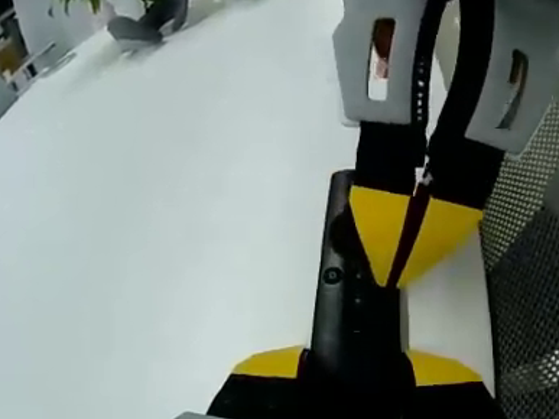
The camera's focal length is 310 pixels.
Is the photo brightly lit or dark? Brightly lit
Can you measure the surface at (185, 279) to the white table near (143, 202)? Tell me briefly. It's about 8.1 centimeters.
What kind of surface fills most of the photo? A plain white tabletop
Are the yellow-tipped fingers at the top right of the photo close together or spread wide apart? Their tips are close together.
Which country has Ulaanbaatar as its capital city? Ulaanbaatar is the capital of Mongolia.
